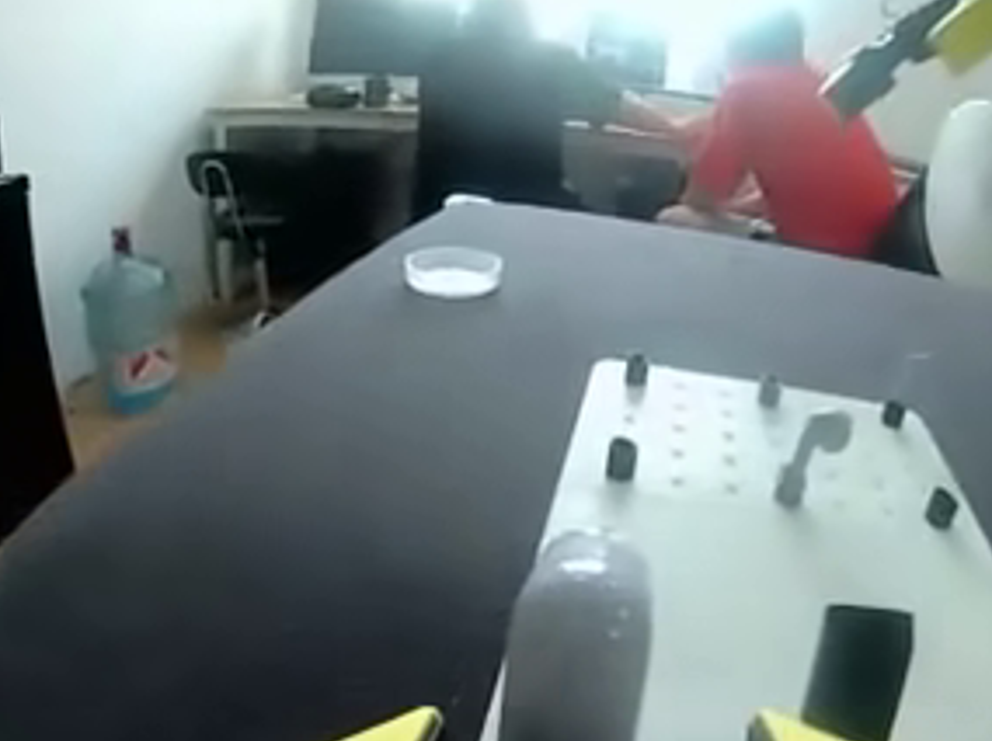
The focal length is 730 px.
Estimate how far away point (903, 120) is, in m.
2.43
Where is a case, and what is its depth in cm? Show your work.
Location: (569, 676)
Endpoints: (500, 715), (634, 738)
Apparent span = √((634 - 500)² + (738 - 715)²) = 136 px
Actual span ≈ 2.2 cm
Depth = focal length × actual span / apparent span = 730 × 2.2 / 136 = 11.8 cm
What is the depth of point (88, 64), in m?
1.46
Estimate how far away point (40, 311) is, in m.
1.17
